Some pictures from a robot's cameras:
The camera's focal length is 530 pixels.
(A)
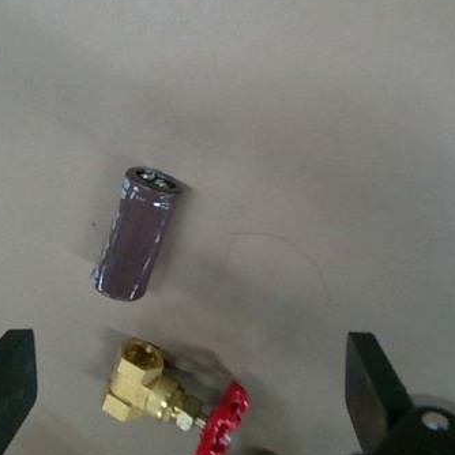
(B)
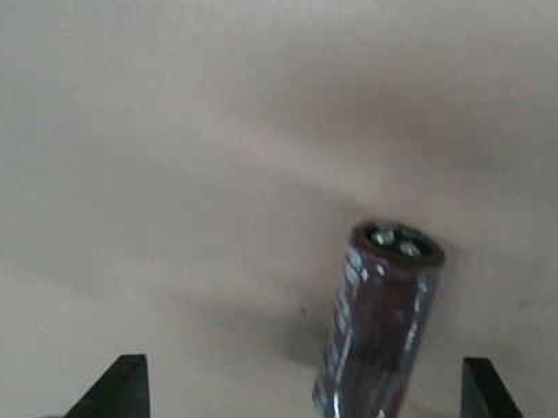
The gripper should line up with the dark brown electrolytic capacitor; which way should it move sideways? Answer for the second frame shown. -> right
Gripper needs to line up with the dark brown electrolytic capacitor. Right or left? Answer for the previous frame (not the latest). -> left
